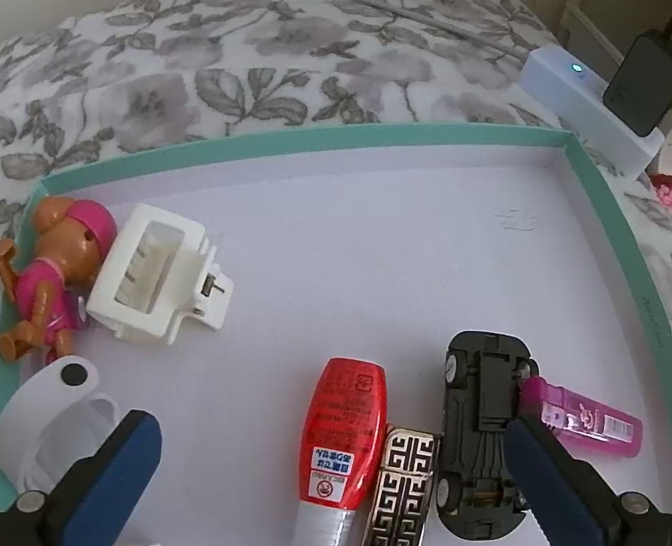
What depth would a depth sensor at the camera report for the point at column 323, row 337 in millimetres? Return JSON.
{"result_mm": 164}
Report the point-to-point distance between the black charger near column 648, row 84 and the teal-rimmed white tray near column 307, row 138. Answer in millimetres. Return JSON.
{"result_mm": 213}
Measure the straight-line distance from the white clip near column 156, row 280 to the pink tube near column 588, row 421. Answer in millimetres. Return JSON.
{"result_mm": 170}
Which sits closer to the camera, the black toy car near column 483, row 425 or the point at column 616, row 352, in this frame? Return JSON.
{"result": "black toy car near column 483, row 425"}
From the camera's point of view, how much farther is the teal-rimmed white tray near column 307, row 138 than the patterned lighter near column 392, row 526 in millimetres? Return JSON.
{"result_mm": 67}
